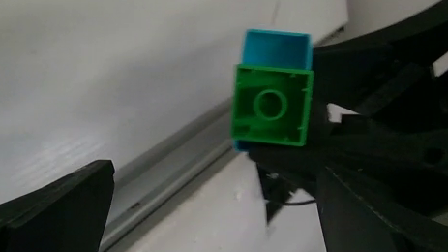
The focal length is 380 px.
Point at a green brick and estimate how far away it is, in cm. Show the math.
Location: (273, 106)
Opposite edges: (234, 102), (310, 108)
Apparent size = sqrt((310 - 234)**2 + (108 - 102)**2) = 76 px
True size ~ 3.1 cm
Distance from the camera = focal length * true size / apparent size = 380 * 3.1 / 76 = 15.5 cm
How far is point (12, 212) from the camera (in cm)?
9.1
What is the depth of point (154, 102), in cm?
34.2
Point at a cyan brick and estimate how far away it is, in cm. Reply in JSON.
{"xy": [276, 47], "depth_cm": 18.4}
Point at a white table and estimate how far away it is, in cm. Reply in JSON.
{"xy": [111, 10], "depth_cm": 30.2}
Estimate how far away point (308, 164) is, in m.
0.176
